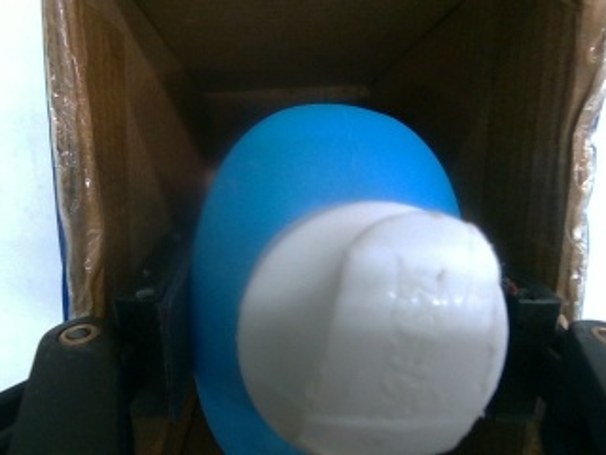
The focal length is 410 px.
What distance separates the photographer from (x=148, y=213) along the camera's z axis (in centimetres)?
9.3

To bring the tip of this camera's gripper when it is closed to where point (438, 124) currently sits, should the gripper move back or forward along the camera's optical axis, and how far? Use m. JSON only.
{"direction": "forward", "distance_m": 0.020}

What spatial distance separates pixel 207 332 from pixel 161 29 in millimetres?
98

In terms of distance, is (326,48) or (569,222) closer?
(569,222)

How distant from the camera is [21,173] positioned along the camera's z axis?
232mm

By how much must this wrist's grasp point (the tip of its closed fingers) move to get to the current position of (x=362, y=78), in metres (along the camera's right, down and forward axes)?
(0.027, -0.081, 0.091)

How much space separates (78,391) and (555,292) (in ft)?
0.246

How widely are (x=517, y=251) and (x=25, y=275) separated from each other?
0.865ft

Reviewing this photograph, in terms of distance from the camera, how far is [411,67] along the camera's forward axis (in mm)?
152

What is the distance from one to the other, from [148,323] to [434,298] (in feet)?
0.147

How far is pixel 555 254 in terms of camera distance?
7.8 centimetres

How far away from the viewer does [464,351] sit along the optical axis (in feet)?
0.199

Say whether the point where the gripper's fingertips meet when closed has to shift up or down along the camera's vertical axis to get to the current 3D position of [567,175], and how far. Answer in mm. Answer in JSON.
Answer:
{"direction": "up", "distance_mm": 18}

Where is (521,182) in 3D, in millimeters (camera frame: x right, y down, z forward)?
(48, -10, 94)

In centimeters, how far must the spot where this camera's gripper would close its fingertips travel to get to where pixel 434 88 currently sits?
7.1

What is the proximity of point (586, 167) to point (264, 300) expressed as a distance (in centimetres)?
6.6

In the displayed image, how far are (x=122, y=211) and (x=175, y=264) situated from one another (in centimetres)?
2.2

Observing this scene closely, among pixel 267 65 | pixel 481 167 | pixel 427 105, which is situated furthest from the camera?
pixel 267 65

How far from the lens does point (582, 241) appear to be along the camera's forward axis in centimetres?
8.2

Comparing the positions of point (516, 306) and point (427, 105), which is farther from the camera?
point (427, 105)

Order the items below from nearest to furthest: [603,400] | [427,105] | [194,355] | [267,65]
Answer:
[603,400]
[194,355]
[427,105]
[267,65]

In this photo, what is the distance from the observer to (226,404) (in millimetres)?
77

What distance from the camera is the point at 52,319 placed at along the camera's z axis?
242 mm

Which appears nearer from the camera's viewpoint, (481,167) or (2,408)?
(2,408)

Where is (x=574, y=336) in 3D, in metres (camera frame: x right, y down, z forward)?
(0.043, 0.017, 0.068)

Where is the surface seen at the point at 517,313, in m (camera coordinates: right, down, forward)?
(0.035, 0.014, 0.070)

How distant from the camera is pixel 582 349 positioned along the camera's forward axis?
66 mm
